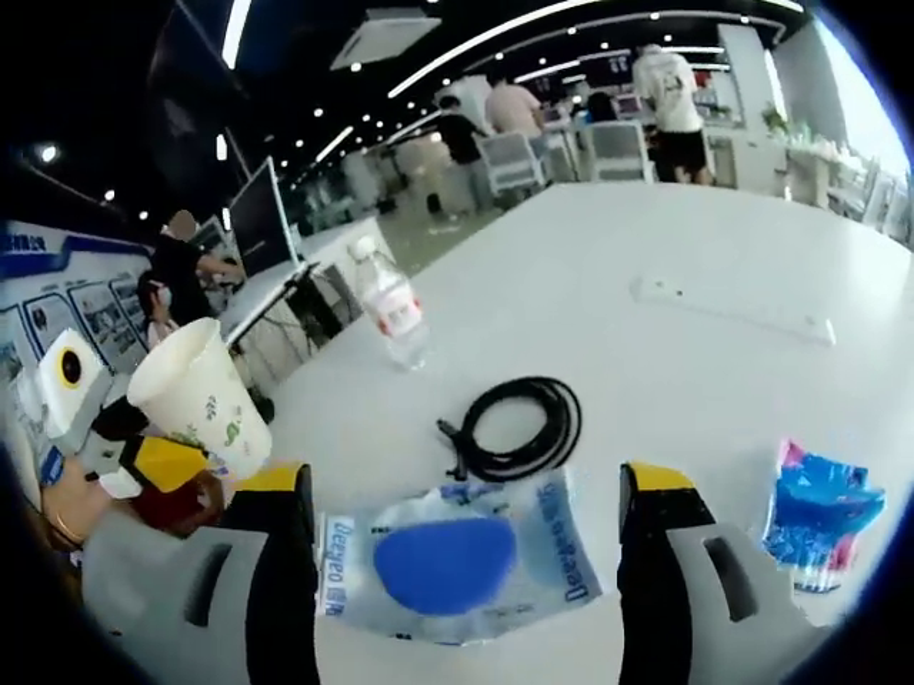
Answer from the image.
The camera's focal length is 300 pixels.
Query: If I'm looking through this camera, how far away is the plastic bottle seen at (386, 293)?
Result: 12.2 inches
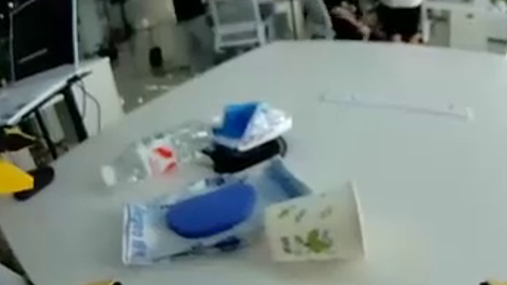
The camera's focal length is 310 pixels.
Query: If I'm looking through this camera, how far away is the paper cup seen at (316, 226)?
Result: 9.7 inches
